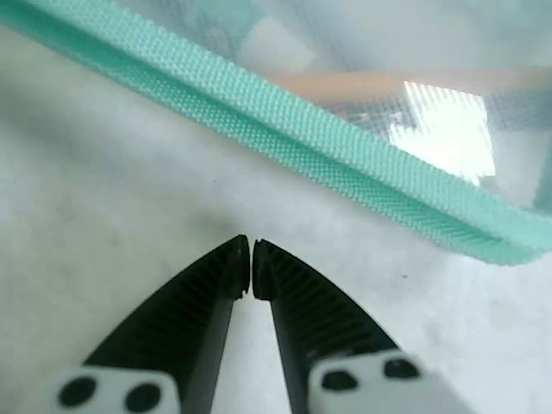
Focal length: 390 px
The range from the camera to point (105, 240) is 5.5 in.
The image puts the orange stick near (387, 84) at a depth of 6.0 in.
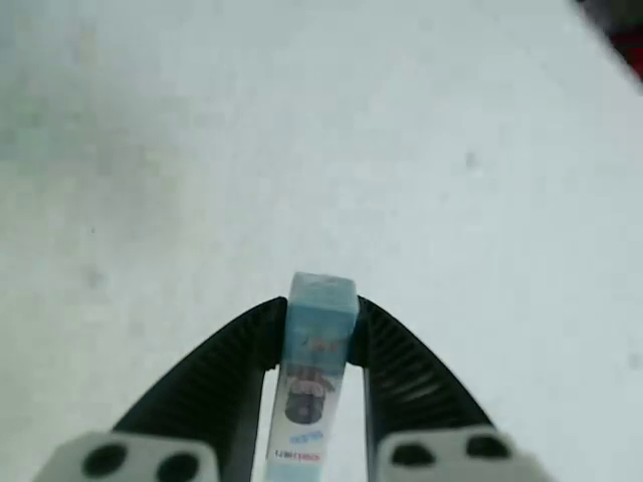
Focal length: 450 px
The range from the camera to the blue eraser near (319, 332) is 4.9 in.
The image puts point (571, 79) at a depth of 14.8 in.
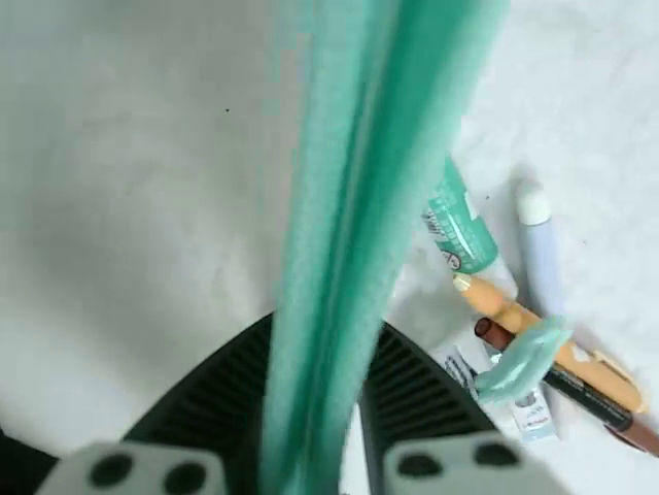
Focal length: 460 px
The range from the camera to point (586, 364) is 8.2 in.
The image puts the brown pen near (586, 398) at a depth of 8.4 in.
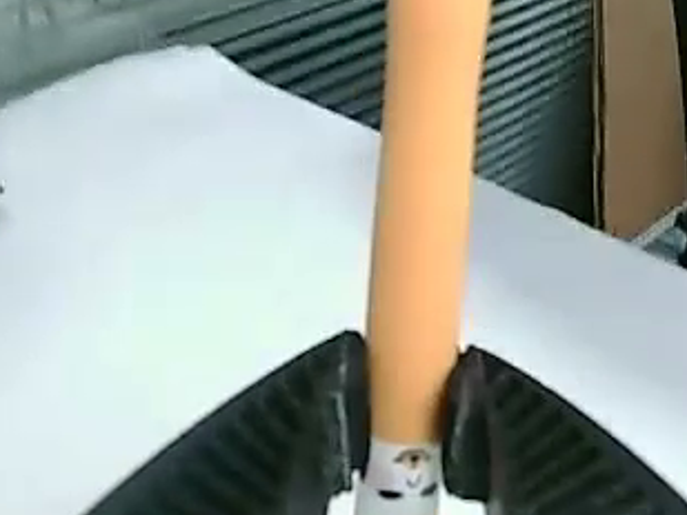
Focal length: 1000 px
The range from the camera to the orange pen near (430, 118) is 5.0 in.
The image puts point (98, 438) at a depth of 18.5 in.
